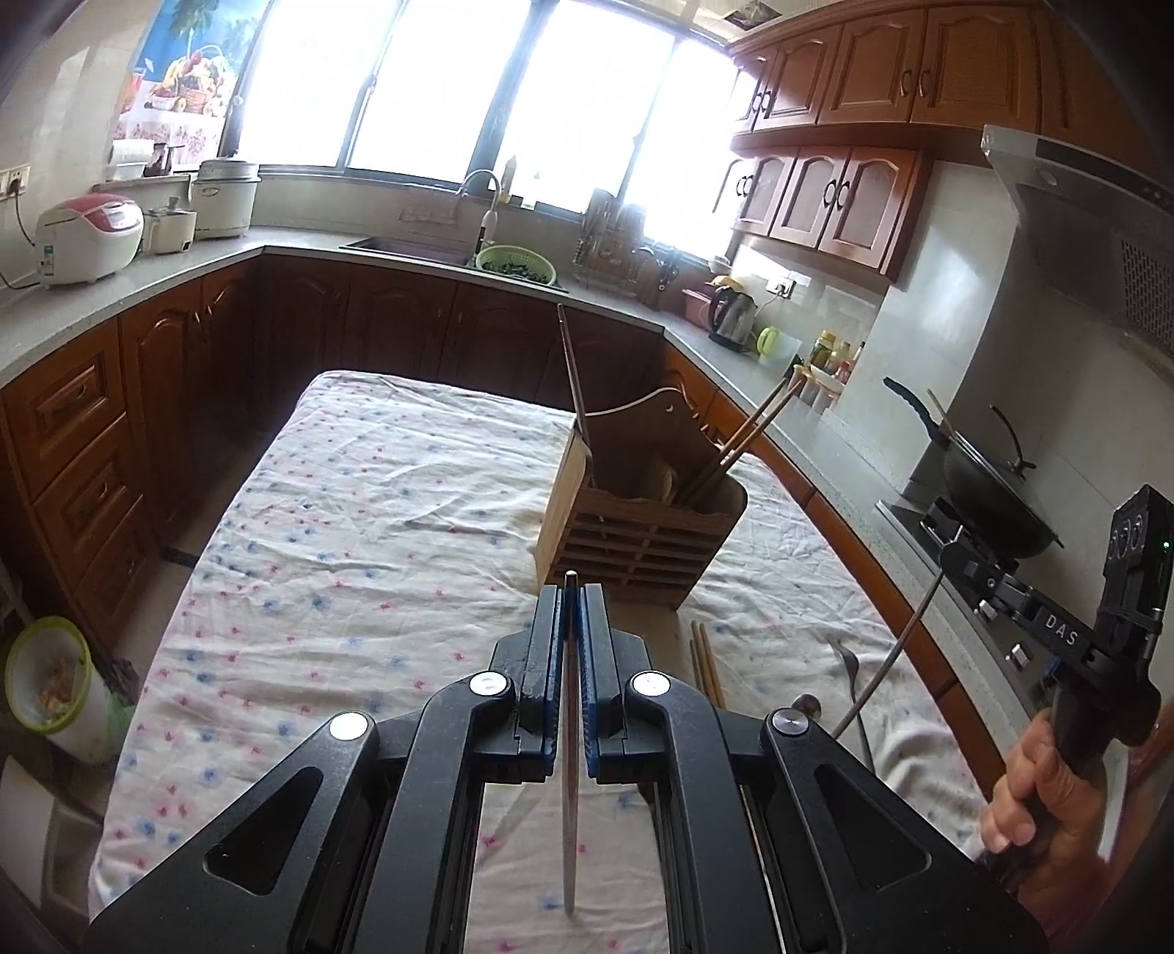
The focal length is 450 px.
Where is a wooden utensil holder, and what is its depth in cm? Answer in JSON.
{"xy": [650, 551], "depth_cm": 36.6}
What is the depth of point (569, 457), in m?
0.359
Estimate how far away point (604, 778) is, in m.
0.063
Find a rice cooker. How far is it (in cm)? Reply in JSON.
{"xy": [230, 216], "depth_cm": 103.8}
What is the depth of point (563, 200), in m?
1.807
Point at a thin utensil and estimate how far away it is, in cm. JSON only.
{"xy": [845, 654], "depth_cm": 40.6}
